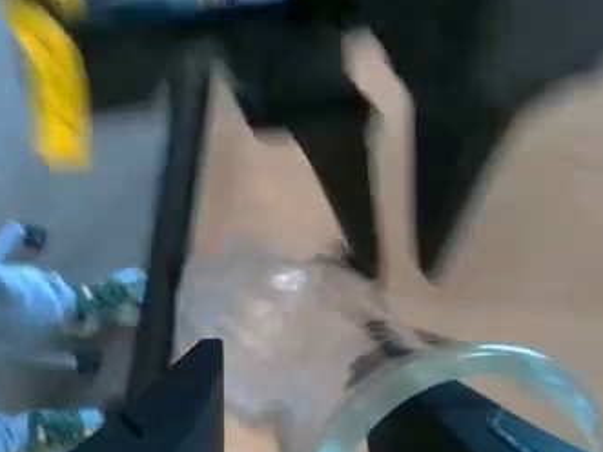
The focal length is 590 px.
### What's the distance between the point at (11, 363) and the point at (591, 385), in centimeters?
That's roughly 141.8 cm.

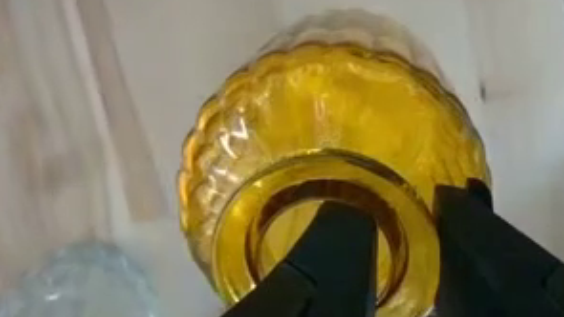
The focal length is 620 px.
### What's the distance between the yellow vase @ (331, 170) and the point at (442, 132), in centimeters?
That's roughly 2.3 cm.

